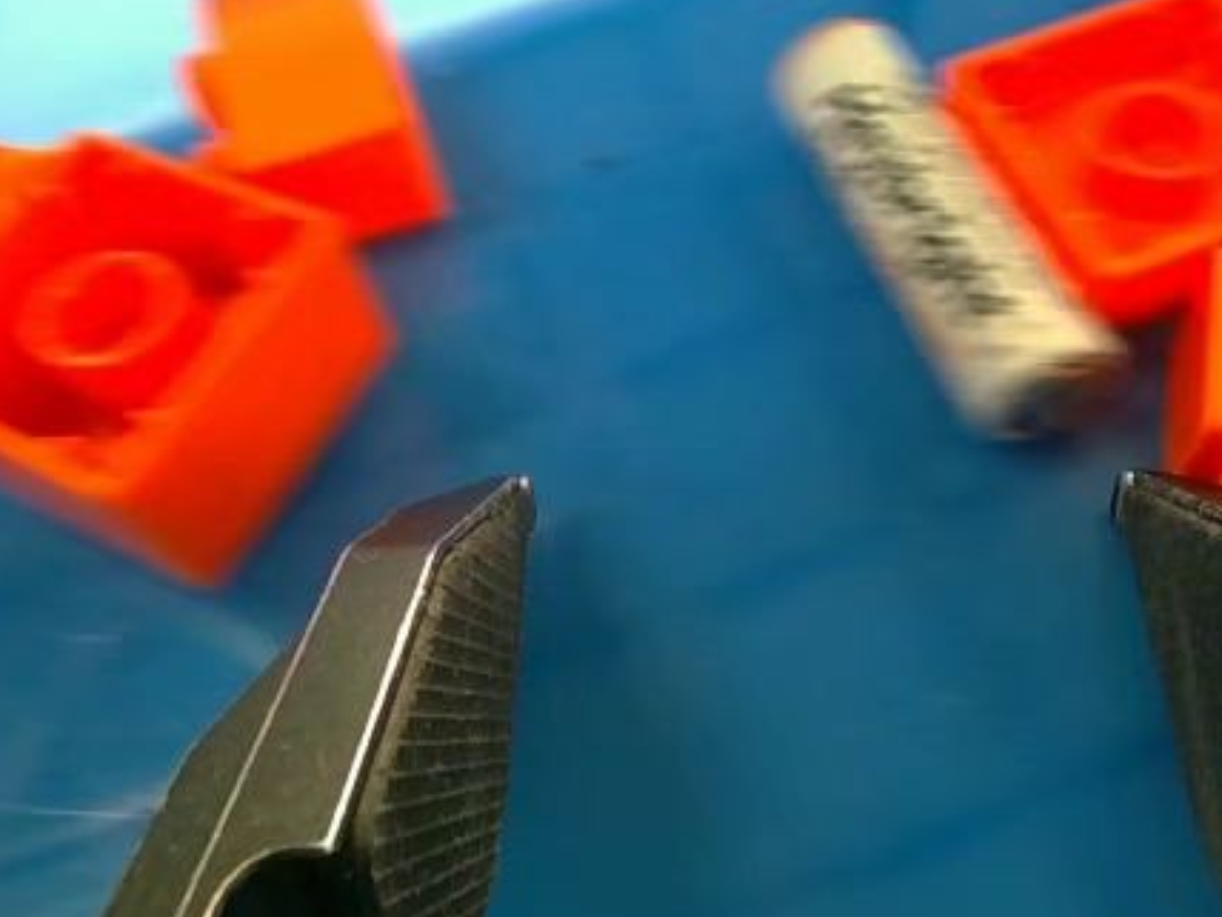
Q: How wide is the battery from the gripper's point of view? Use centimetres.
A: 1.4
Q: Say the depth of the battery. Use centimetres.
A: 11.1
